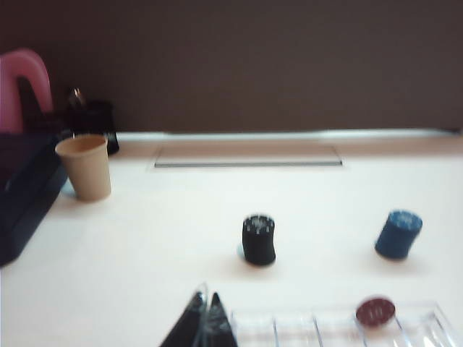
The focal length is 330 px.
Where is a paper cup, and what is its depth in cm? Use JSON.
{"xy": [84, 166], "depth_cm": 49.5}
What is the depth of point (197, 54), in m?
0.656
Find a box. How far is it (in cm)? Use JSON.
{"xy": [289, 328], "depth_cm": 32.6}
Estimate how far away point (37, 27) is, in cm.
63.0
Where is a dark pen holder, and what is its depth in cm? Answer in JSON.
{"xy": [94, 119], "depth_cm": 64.7}
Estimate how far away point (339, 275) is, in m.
0.387
